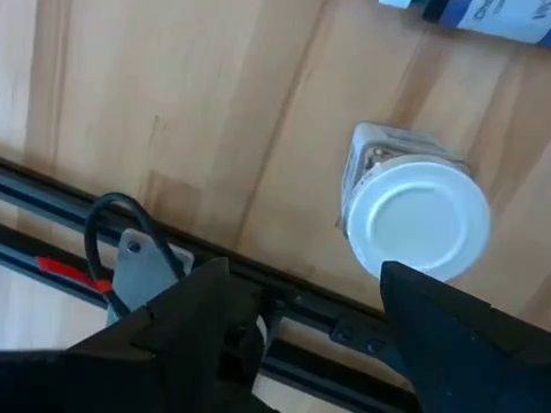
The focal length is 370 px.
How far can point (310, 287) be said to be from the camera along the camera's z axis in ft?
0.71

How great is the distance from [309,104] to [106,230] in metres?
0.13

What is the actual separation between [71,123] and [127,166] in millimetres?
41

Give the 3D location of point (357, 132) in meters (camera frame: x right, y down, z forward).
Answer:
(0.039, -0.036, 0.179)

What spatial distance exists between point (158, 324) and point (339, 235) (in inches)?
5.98

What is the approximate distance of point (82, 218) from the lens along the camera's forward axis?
218 millimetres

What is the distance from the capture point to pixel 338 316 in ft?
0.69

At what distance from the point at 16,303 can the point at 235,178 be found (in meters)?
0.18

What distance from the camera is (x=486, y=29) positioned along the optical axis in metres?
0.15

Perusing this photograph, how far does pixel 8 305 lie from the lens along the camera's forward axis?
249 millimetres

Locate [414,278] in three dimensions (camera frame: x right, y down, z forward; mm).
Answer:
(34, 18, 91)

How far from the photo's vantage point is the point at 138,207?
0.19 m

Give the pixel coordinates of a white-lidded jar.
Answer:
(417, 220)

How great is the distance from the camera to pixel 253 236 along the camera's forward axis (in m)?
0.21

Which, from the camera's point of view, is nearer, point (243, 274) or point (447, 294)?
point (447, 294)

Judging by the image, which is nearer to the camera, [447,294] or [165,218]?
[447,294]

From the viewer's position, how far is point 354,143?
17.9cm
